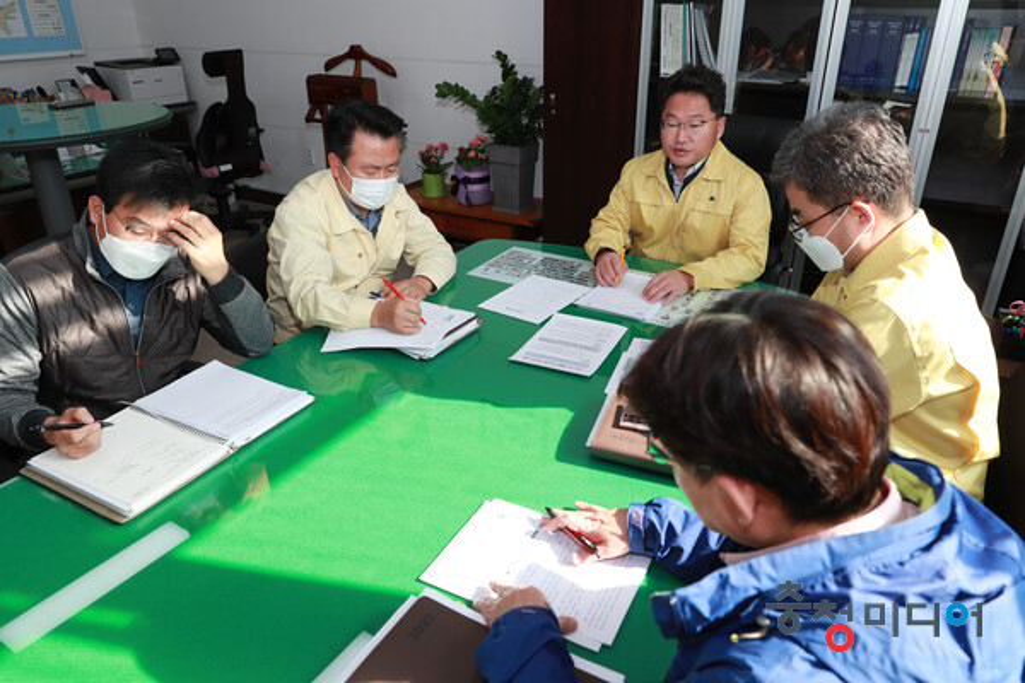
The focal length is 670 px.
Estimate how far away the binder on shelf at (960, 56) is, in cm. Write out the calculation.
Edge pixels: (970, 19), (951, 94)
Real size ~ 31.0 cm
Size in the image = sqrt((970 - 951)**2 + (94 - 19)**2) = 77 px
Distance from the camera = focal length * real size / size in the image = 670 * 31.0 / 77 = 269.7 cm
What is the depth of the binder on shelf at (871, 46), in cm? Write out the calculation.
Edge pixels: (876, 15), (862, 87)
Real size ~ 30.9 cm
Size in the image = sqrt((876 - 862)**2 + (87 - 15)**2) = 73 px
Distance from the camera = focal length * real size / size in the image = 670 * 30.9 / 73 = 283.6 cm
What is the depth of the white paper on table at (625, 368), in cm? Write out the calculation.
Edge pixels: (645, 338), (605, 394)
Real size ~ 16.0 cm
Size in the image = sqrt((645 - 605)**2 + (394 - 338)**2) = 69 px
Distance from the camera = focal length * real size / size in the image = 670 * 16.0 / 69 = 155.4 cm
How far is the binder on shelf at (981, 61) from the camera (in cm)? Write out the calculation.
Edge pixels: (989, 28), (973, 95)
Real size ~ 27.7 cm
Size in the image = sqrt((989 - 973)**2 + (95 - 28)**2) = 69 px
Distance from the camera = focal length * real size / size in the image = 670 * 27.7 / 69 = 269.0 cm
